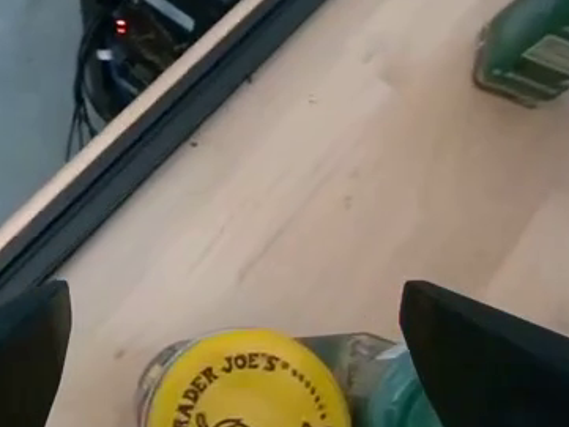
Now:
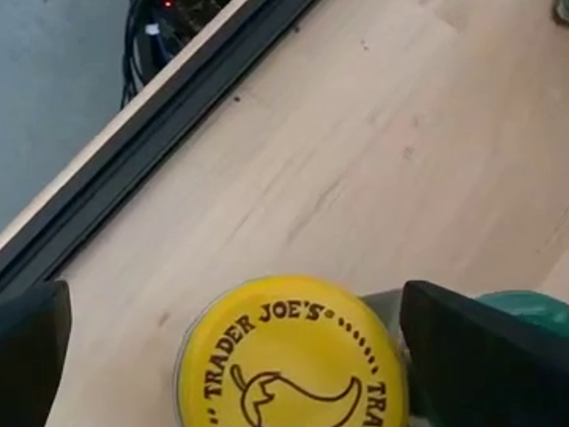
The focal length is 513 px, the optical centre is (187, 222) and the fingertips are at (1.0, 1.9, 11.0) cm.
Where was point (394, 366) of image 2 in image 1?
[340, 412]
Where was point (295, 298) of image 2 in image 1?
[254, 350]
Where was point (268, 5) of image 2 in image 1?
[232, 52]
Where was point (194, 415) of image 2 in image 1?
out of view
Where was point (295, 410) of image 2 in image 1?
out of view
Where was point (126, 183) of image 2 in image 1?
[100, 212]
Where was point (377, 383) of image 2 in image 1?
out of view
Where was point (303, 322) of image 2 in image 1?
[261, 372]
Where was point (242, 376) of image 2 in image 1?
[206, 423]
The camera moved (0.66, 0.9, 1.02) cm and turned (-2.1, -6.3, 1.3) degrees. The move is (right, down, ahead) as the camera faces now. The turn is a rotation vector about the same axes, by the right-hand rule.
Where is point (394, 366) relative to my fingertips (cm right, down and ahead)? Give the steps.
Same point in image 1: (340, 412)
Lens distortion: small
Without the rotation = (340, 412) rotated by (2.1, 6.3, -1.3) degrees = (406, 394)
Shift in y = 394 - 366 = 28 px
Pixels from centre = 394 - 222 = 172 px
Depth = (focal length × move down - pixels from centre × move ahead) / shift = (513 × 0.9 - 172 × 1.02) / 28 = (461.7 - 175.44) / 28 = 286.26 / 28 = 10.2 cm
Right of the camera = (x - centre x) × depth / focal length = (394 - 187) × 10.2 / 513 = 4.1 cm
Down from the camera = (y - centre y) × depth / focal length = (366 - 222) × 10.2 / 513 = 2.9 cm
From the fingertips = (right, down, depth) - fingertips = (4.1, 2.9, 10.2) - (1.0, 1.9, 11.0) = (3.1, 1.0, -0.8) cm
If I closed now, would that point be between the fingertips? maybe
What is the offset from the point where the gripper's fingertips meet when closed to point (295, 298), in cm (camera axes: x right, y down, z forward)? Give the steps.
Same point in image 1: (254, 350)
Lens distortion: small
Without the rotation = (254, 350) rotated by (2.1, 6.3, -1.3) degrees = (314, 330)
Shift in y = 330 - 298 = 32 px
Pixels from centre = 330 - 222 = 108 px
Depth = (focal length × move down - pixels from centre × move ahead) / shift = (513 × 0.9 - 108 × 1.02) / 32 = (461.7 - 110.16) / 32 = 351.54 / 32 = 11.0 cm
Right of the camera = (x - centre x) × depth / focal length = (295 - 187) × 11.0 / 513 = 2.3 cm
Down from the camera = (y - centre y) × depth / focal length = (298 - 222) × 11.0 / 513 = 1.6 cm
From the fingertips = (right, down, depth) - fingertips = (2.3, 1.6, 11.0) - (1.0, 1.9, 11.0) = (1.3, -0.3, 0.0) cm
If I closed now, would that point be between the fingertips? yes
